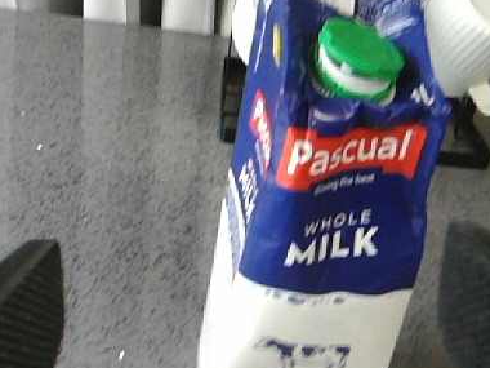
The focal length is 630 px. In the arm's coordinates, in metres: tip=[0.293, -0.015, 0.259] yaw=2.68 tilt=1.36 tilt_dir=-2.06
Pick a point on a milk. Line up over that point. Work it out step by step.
Milk: at (325, 218)
Spot straight below the gripper: below the picture
Error right in the picture ≈ 0.030 m
Error up in the picture ≈ 0.084 m
Picture right, in the arm's axes = (cos(yaw), sin(yaw)) = (cos(2.68), sin(2.68)) = (-0.895, 0.445)
Picture up, in the arm's axes = (-sin(yaw), cos(yaw)) = (-0.445, -0.895)
Move = error right × picture right + error up × picture up = 0.030 × (-0.895, 0.445) + 0.084 × (-0.445, -0.895) = (-0.064, -0.062) m
New position = tip + move = (0.293, -0.015) + (-0.064, -0.062) = (0.229, -0.077) m
Length of the move = √((-0.064)² + (-0.062)²) = 0.089 m
Lined up before moving (within 0.02 m)? 0.089 ≥ 0.02, so no
